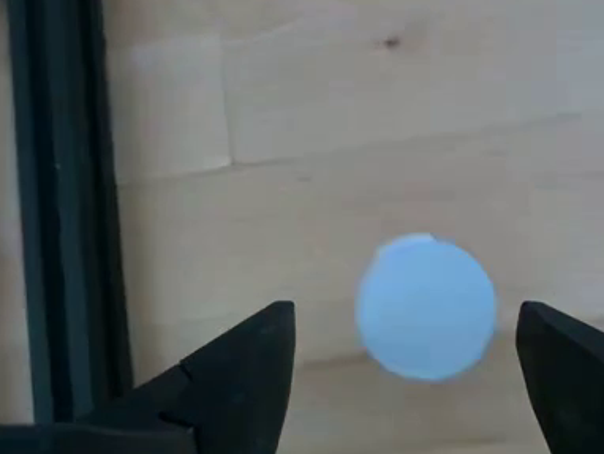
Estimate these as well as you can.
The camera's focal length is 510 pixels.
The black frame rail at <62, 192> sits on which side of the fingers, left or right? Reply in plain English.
Left, I think.
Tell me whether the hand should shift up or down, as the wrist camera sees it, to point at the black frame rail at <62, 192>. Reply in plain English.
Up, in the camera frame.
